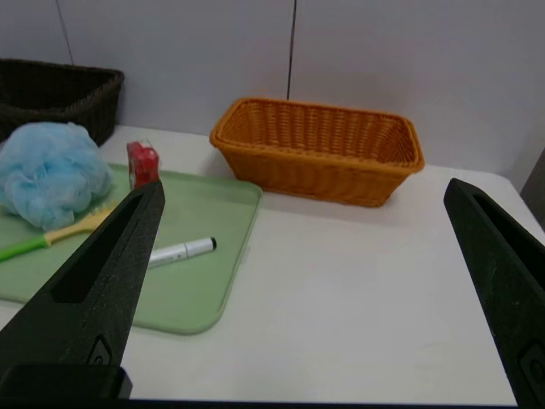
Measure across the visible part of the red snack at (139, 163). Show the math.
True span ≈ 3.6 cm
Opposite edges: (129, 165), (158, 162)
Apparent span = √((158 - 129)² + (165 - 162)²) = 29 px
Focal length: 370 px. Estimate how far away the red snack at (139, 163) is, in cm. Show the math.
Distance from the camera = focal length × true span / apparent span = 370 × 3.6 / 29 = 45.9 cm
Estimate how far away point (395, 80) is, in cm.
59.2
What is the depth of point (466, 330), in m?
0.373
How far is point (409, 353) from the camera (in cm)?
35.0
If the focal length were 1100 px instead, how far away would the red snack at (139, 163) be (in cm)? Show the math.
Distance from the camera = focal length × true span / apparent span = 1100 × 3.6 / 29 = 136.6 cm
